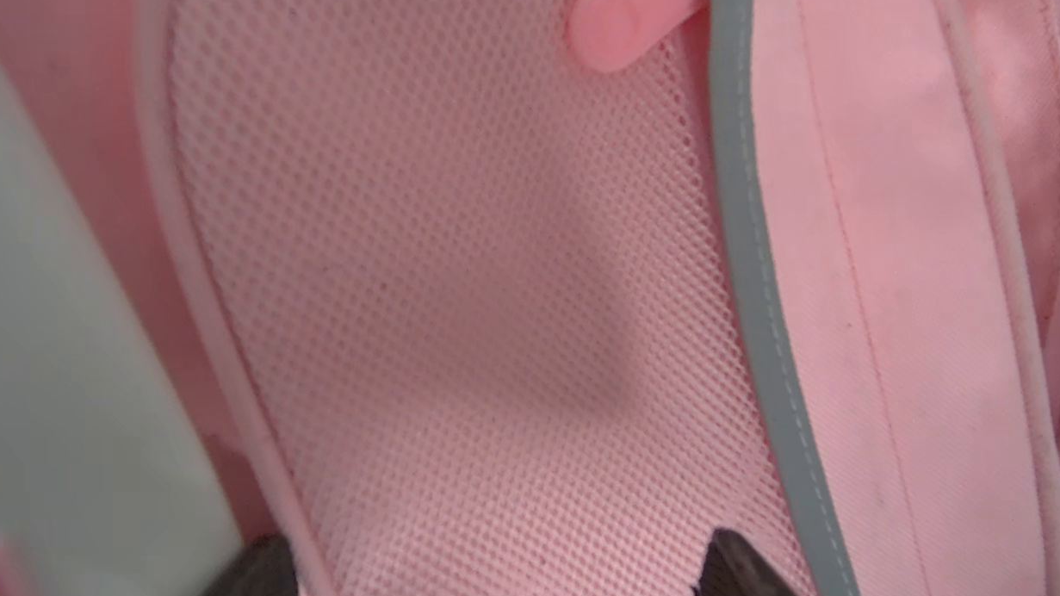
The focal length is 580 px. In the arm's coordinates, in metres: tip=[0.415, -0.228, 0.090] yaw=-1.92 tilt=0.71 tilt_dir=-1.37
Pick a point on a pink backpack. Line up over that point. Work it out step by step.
Pink backpack: pixel (587, 55)
Where the gripper would land: (481, 548)
Offset right in the picture: about 0.021 m
Offset up in the picture: about 0.079 m
Picture right, in the arm's axes = (cos(yaw), sin(yaw)) = (cos(-1.92), sin(-1.92)) = (-0.342, -0.940)
Picture up, in the arm's axes = (-sin(yaw), cos(yaw)) = (0.940, -0.342)
Move = offset right * picture right + offset up * picture up = 0.021 * (-0.342, -0.940) + 0.079 * (0.940, -0.342) = (0.067, -0.047) m
New position = tip + move = (0.415, -0.228) + (0.067, -0.047) = (0.482, -0.275) m
Length of the move = sqrt(0.067^2 + (-0.047)^2) = 0.082 m
Already lined up (within 0.02 m)? 0.082 >= 0.02, so no
